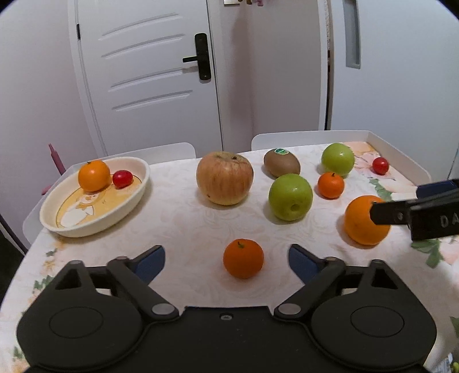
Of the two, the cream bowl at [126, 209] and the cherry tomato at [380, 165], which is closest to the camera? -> the cream bowl
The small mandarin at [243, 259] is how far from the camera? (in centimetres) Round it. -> about 18 centimetres
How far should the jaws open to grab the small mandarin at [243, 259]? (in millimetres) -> about 37 millimetres
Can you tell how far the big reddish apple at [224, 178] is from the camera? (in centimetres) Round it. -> about 24 centimetres
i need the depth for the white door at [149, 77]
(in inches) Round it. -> about 39 inches
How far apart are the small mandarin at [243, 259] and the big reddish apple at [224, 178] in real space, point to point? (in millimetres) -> about 100 millimetres
